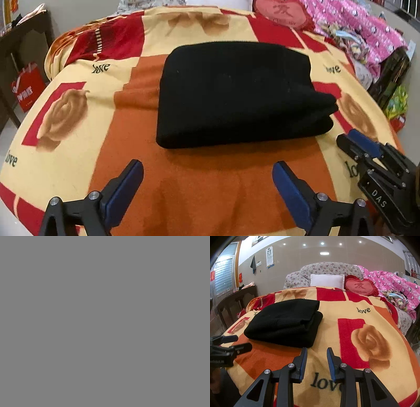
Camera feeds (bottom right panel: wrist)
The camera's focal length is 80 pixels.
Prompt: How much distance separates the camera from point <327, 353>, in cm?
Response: 11.4 centimeters

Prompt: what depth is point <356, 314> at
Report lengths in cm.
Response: 24.6 centimeters

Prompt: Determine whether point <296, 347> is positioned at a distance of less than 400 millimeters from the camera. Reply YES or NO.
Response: YES

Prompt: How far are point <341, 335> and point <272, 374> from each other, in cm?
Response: 16.5 centimeters

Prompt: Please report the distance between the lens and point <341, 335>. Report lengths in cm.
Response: 18.7 centimeters

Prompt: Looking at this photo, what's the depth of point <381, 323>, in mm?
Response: 185 millimeters

